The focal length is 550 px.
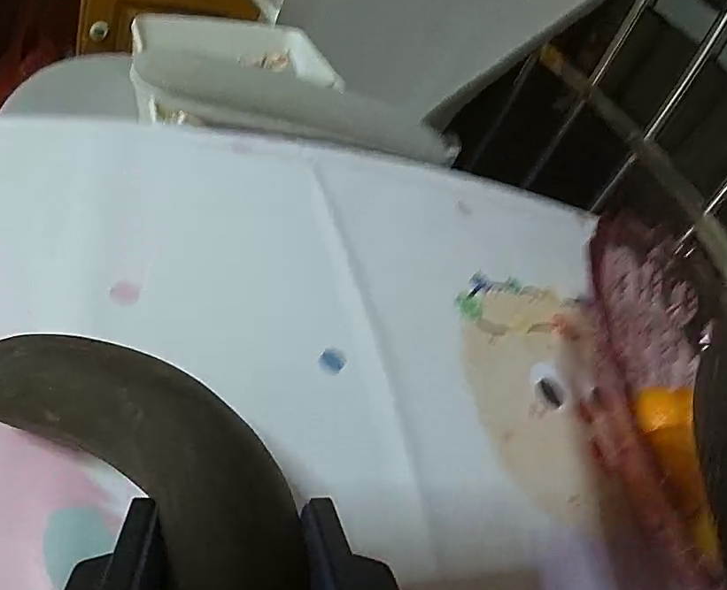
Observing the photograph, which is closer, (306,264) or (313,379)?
(313,379)

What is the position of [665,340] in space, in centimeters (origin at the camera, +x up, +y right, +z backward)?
(-2.2, 21.3, -33.7)

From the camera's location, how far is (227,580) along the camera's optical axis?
0.09 metres

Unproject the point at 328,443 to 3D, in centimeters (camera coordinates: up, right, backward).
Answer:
(-5.6, -1.3, -20.0)

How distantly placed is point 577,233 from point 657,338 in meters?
0.12

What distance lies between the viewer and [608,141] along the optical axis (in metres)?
0.62

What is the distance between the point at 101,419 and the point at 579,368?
27.3 cm

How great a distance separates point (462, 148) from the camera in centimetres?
88.2

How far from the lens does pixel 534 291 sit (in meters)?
0.34

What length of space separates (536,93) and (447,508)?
684mm

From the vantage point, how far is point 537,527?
0.716ft

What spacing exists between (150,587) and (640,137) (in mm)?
673

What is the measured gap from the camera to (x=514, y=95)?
77.0 centimetres

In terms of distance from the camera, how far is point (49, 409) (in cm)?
11.7

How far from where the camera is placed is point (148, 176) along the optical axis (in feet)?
0.85

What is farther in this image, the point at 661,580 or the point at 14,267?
the point at 661,580

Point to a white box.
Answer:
(226, 52)

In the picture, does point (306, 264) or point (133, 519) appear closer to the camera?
point (133, 519)
